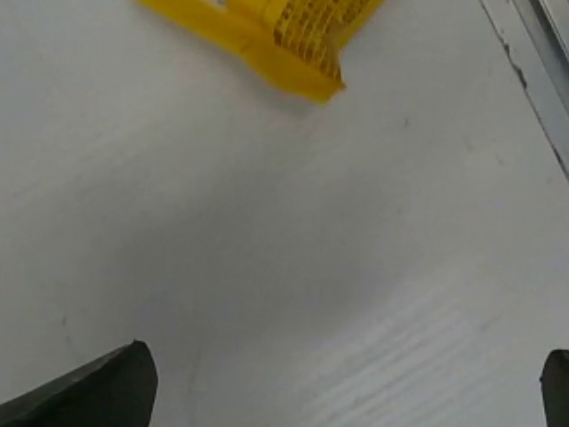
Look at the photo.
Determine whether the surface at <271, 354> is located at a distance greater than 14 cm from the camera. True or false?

True.

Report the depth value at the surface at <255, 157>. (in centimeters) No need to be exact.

22 cm.

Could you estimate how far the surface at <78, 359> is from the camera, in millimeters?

218 mm.

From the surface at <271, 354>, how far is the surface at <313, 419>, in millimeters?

27 mm.

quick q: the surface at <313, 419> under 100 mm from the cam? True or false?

False.

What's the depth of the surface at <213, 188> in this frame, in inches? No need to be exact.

9 in.

